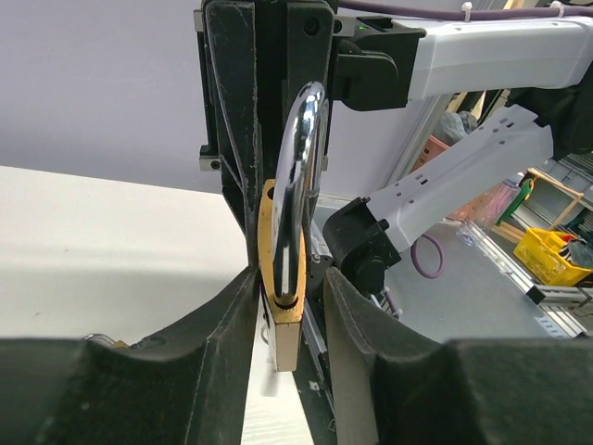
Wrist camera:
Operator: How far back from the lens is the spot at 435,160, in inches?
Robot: Approximately 15.9 inches.
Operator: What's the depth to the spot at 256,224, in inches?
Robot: The camera is 6.2 inches from the spot at 256,224.
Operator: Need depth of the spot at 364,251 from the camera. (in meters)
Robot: 0.398 meters from the camera.
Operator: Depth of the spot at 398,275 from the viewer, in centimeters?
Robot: Its depth is about 61.6 centimeters.
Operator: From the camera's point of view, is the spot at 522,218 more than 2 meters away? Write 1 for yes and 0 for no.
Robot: 1
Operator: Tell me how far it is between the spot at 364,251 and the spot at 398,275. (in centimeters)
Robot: Best guess: 24.6 centimeters.
